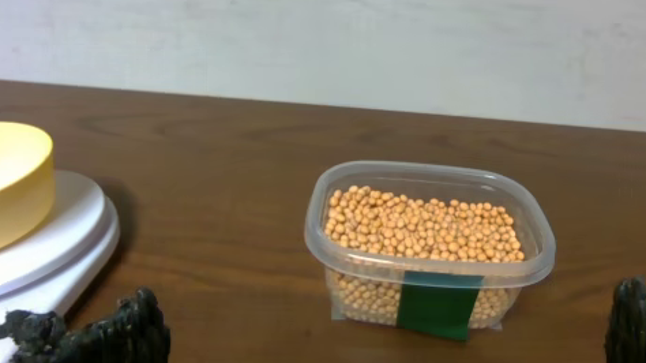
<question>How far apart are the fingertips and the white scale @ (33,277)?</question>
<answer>My estimate: 27.1 cm.</answer>
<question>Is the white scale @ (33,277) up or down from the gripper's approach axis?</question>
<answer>Move the gripper down.</answer>
